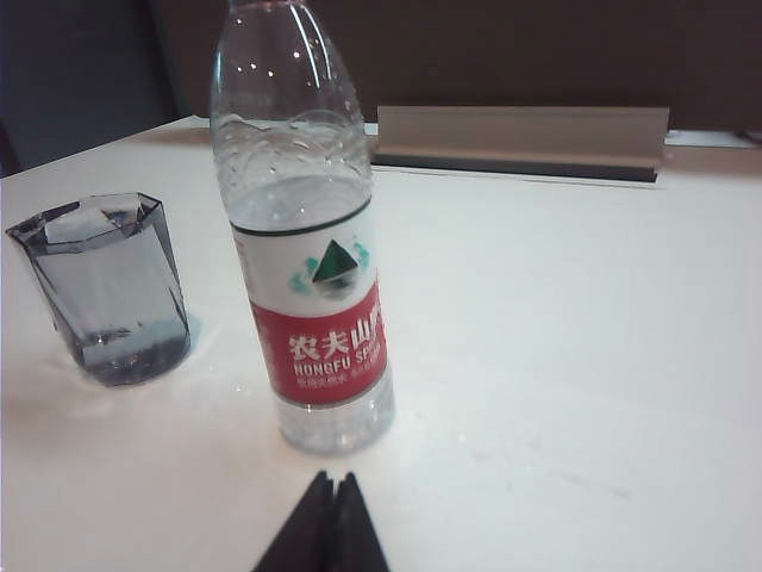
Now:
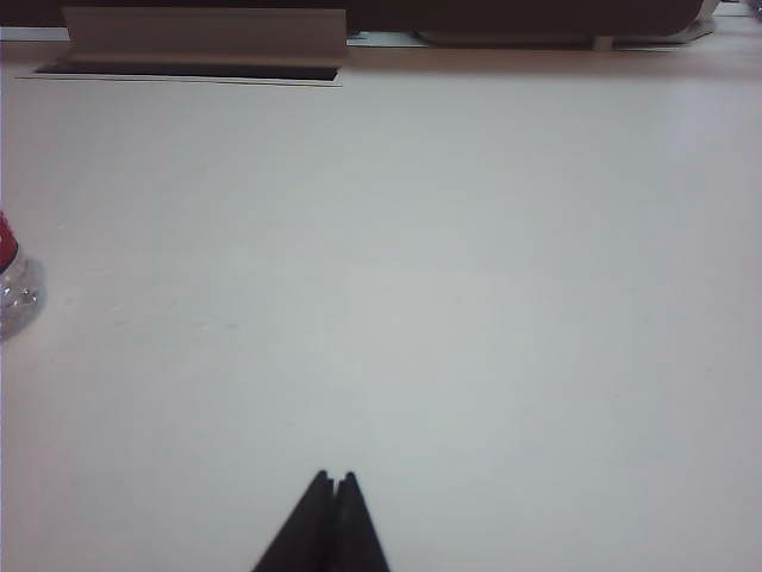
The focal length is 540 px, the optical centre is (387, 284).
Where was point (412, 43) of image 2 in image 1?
[736, 143]
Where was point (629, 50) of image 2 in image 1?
out of view
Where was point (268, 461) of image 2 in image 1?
out of view
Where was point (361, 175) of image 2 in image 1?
[734, 304]
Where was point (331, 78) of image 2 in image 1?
[652, 179]
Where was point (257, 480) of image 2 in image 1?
out of view
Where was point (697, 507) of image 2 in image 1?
out of view
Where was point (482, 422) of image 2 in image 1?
out of view
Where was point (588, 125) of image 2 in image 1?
out of view
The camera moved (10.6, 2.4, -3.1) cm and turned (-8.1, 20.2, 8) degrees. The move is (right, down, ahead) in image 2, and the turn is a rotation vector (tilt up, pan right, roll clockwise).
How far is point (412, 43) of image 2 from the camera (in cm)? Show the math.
Same point in image 1: (736, 143)
Lens distortion: small
Without the rotation = (736, 143) rotated by (8.1, -20.2, -8) degrees = (494, 52)
Disparity in x = 494 − 412 = 82 px
Pixels from centre = 494 − 387 = 107 px
Depth = (focal length × move right − pixels from centre × move ahead) / disparity = (540 × 10.6 − 107 × (-3.1)) / 82 = (5724 − (-331.7)) / 82 = 6055.7 / 82 = 73.8 cm
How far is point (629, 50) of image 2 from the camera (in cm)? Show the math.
Same point in image 1: out of view, so can't triangulate
Estimated depth ≈ 68.1 cm
